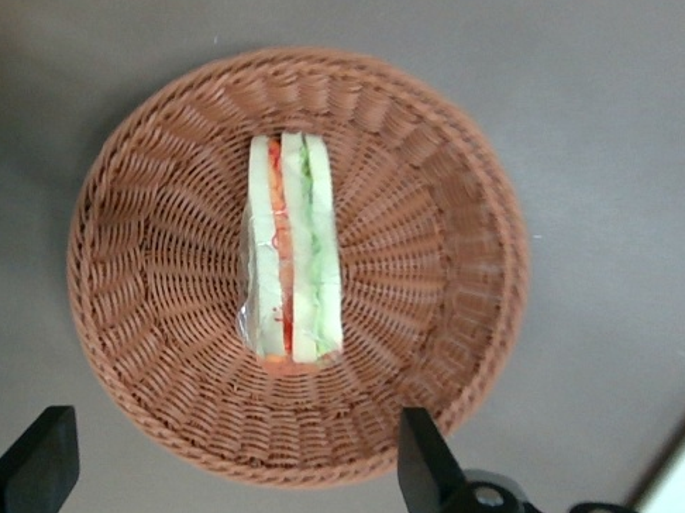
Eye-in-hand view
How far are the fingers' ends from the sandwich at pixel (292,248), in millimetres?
about 152 millimetres
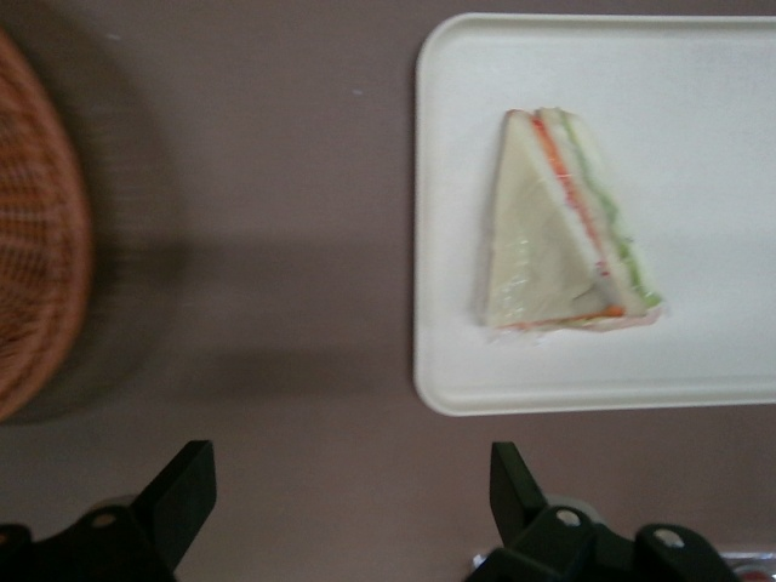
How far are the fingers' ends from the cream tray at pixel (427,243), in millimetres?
about 184 millimetres
